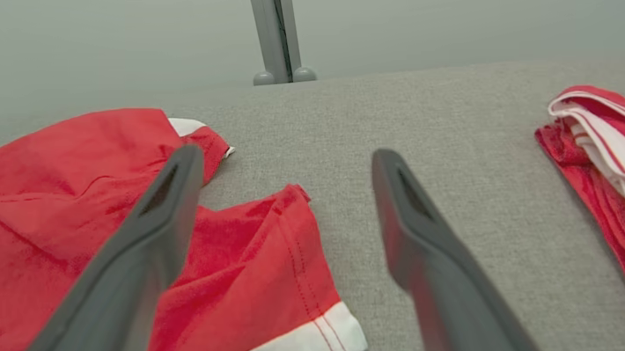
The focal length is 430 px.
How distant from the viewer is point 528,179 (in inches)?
10.92

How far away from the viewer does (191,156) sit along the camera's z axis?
0.097 metres

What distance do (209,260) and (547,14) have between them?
2.107 ft

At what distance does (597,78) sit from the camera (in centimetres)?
37.7

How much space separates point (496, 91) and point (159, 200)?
1.157ft

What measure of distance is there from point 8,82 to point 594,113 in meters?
0.918

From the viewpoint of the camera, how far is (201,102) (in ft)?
1.406

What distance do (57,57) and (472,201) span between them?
2.496 ft

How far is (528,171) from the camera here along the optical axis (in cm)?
28.3

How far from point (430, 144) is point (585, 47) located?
0.520m

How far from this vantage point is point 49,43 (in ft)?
2.356

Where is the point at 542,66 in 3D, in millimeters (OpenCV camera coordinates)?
(216, -104, 407)

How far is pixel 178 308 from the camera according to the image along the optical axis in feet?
0.682

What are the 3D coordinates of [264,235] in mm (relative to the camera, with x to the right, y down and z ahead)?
(-25, 30, 225)

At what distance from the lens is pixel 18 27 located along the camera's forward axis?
703mm

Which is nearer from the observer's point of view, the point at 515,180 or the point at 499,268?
the point at 499,268

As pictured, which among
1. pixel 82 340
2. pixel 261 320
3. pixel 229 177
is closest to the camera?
pixel 82 340

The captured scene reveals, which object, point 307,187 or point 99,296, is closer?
point 99,296

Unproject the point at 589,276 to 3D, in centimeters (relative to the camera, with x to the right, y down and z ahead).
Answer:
(13.6, 5.0, 22.2)

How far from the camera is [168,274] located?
84 mm

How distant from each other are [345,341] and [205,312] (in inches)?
2.67

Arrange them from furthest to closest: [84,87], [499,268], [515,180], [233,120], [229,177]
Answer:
[84,87]
[233,120]
[229,177]
[515,180]
[499,268]

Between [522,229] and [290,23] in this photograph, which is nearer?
[522,229]
